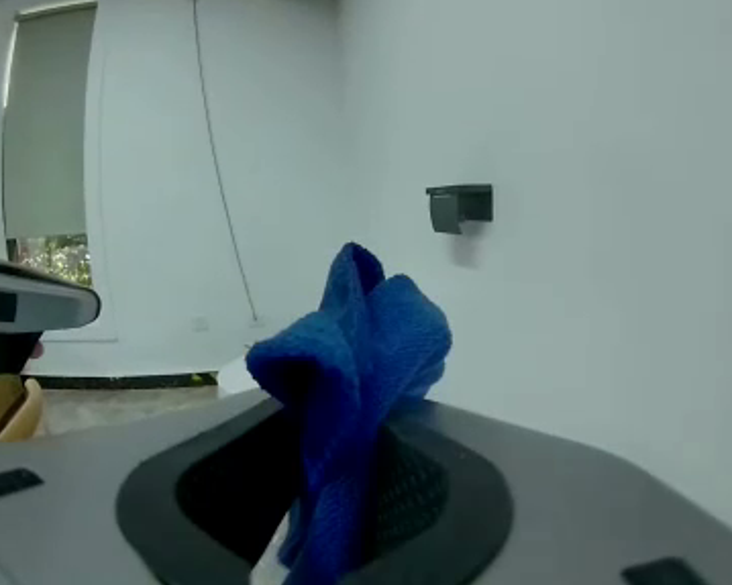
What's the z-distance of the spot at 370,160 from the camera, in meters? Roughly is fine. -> ~1.38 m.
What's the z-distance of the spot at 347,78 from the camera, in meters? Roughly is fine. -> ~1.45 m.
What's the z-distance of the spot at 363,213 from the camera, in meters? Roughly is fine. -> ~1.54 m.
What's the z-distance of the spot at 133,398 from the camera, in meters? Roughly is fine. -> ~1.52 m.
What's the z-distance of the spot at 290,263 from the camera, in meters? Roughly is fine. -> ~1.77 m.
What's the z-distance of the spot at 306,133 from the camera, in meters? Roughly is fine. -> ~1.61 m.
